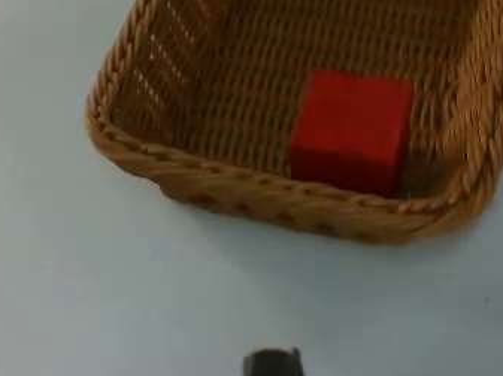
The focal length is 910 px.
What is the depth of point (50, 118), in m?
0.522
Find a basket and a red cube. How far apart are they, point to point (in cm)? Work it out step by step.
Basket: pixel (194, 100), depth ≈ 50.5 cm
Red cube: pixel (350, 135), depth ≈ 41.6 cm
Offset across the image ≈ 7.7 cm
Depth offset = 50.5 - 41.6 = 8.9 cm
Straight-line distance = sqrt(offset across the image^2 + depth offset^2) = sqrt(7.7^2 + 8.9^2) = 11.8 cm
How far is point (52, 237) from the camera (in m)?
0.475
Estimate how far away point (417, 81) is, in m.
0.498
